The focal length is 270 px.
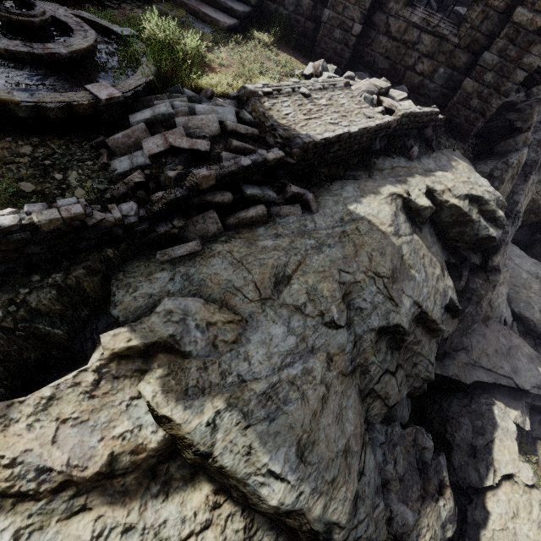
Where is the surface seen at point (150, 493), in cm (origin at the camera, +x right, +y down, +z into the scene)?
(-130, 243, 295)

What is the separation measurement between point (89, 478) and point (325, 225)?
476cm

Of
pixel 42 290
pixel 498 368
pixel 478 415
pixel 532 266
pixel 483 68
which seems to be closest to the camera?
pixel 42 290

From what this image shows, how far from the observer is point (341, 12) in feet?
28.3

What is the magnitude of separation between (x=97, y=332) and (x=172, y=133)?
3.27m

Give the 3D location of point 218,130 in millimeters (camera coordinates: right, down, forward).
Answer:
(-922, -2481, 4797)

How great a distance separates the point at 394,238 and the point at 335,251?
1.58 m

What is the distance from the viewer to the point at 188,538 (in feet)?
9.45

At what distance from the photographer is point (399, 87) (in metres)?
8.57

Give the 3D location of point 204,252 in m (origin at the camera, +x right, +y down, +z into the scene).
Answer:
(-1.00, -0.28, 4.11)

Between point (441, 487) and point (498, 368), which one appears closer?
point (441, 487)

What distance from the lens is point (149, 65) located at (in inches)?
216

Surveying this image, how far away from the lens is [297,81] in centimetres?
630

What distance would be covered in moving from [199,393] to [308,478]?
62.4 inches

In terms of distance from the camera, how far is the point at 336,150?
5902 millimetres

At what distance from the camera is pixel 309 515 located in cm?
304

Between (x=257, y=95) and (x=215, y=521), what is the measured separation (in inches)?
271

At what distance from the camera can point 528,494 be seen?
7.12 m

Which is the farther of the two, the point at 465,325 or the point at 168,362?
the point at 465,325

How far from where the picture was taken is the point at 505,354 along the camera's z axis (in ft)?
34.3

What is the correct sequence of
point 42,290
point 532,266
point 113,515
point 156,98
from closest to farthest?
1. point 113,515
2. point 42,290
3. point 156,98
4. point 532,266

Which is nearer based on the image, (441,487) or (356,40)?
(441,487)

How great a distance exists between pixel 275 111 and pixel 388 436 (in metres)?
6.58
